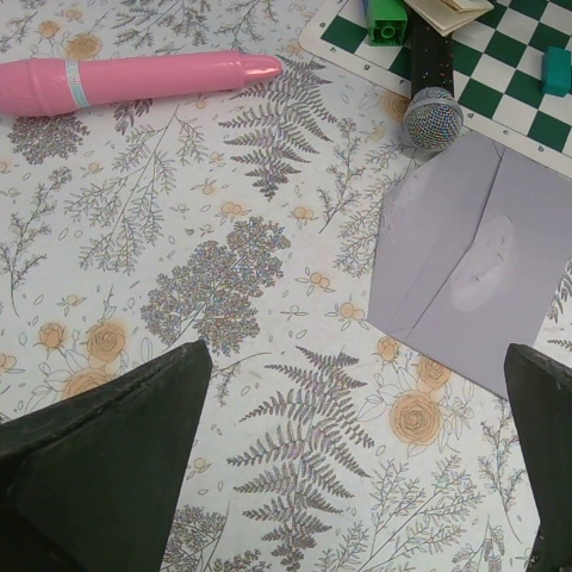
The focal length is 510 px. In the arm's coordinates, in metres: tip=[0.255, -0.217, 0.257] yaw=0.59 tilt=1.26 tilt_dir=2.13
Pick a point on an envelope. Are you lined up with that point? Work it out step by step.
Envelope: pixel (485, 213)
Going straight down, the gripper lands at: (320, 443)
Offset right in the image ≈ 0.139 m
Offset up in the image ≈ 0.197 m
Image right, in the arm's axes = (cos(yaw), sin(yaw)) = (cos(0.59), sin(0.59)) = (0.831, 0.556)
Image up, in the arm's axes = (-sin(yaw), cos(yaw)) = (-0.556, 0.831)
Move = offset right × image right + offset up × image up = 0.139 × (0.831, 0.556) + 0.197 × (-0.556, 0.831) = (0.006, 0.241) m
New position = tip + move = (0.255, -0.217) + (0.006, 0.241) = (0.261, 0.024) m
Distance to move = √(0.006² + 0.241²) = 0.241 m
Lined up (within 0.02 m)? 0.241 ≥ 0.02, so no
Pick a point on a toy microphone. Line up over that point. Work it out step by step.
Toy microphone: pixel (39, 86)
Going straight down, the gripper lands at: (320, 443)
Offset right in the image ≈ -0.233 m
Offset up in the image ≈ 0.263 m
Image right, in the arm's axes = (cos(yaw), sin(yaw)) = (cos(0.59), sin(0.59)) = (0.831, 0.556)
Image up, in the arm's axes = (-sin(yaw), cos(yaw)) = (-0.556, 0.831)
Move = offset right × image right + offset up × image up = -0.233 × (0.831, 0.556) + 0.263 × (-0.556, 0.831) = (-0.340, 0.089) m
New position = tip + move = (0.255, -0.217) + (-0.340, 0.089) = (-0.085, -0.128) m
Distance to move = √((-0.340)² + 0.089²) = 0.351 m
Lined up already (within 0.02 m)? 0.351 ≥ 0.02, so no
